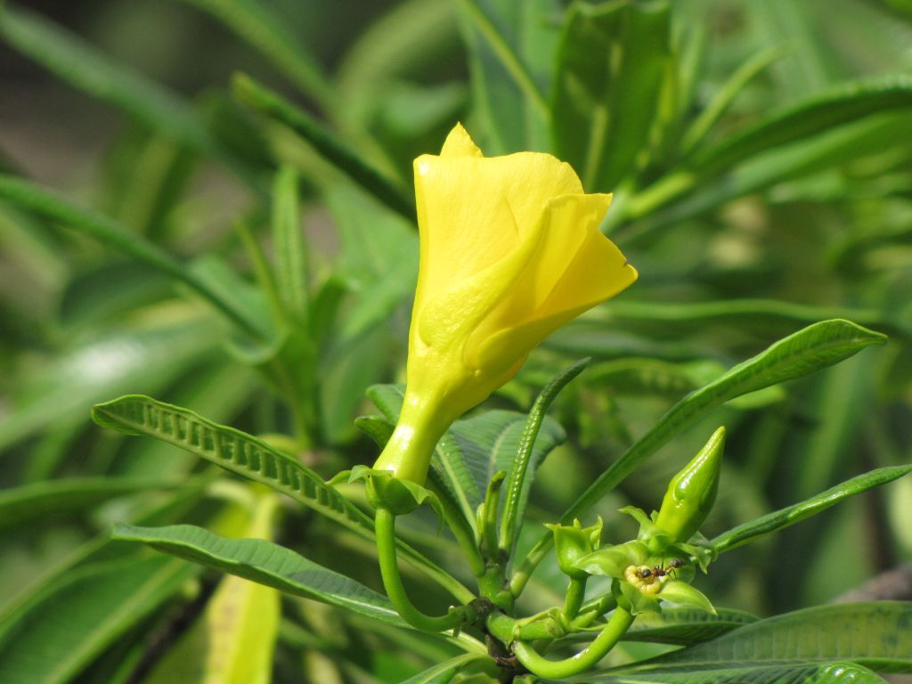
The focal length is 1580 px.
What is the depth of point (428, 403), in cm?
27.5
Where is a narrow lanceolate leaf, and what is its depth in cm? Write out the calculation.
Pixel: (248, 463)
Opposite edges: (95, 406), (469, 595)
Span in pixels = √((469 - 95)² + (595 - 406)²) = 419 px
True span ≈ 7.4 cm
Distance = focal length × true span / span in pixels = 1580 × 7.4 / 419 = 27.9 cm
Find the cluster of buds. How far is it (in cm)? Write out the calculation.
Pixel: (653, 542)
Opposite edges: (571, 577), (724, 443)
Span in pixels = √((724 - 571)² + (577 - 443)²) = 203 px
True span ≈ 3.3 cm
Distance = focal length × true span / span in pixels = 1580 × 3.3 / 203 = 25.7 cm
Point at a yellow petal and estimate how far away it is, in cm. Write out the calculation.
Pixel: (565, 290)
Opposite edges: (483, 367), (606, 197)
Span in pixels = √((606 - 483)² + (367 - 197)²) = 210 px
True span ≈ 3.6 cm
Distance = focal length × true span / span in pixels = 1580 × 3.6 / 210 = 27.1 cm
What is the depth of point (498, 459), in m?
0.31
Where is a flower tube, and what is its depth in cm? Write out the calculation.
Pixel: (492, 280)
Opposite edges: (404, 477), (549, 154)
Span in pixels = √((549 - 404)² + (477 - 154)²) = 354 px
True span ≈ 6.0 cm
Distance = focal length × true span / span in pixels = 1580 × 6.0 / 354 = 26.8 cm
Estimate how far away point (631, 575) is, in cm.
25.1
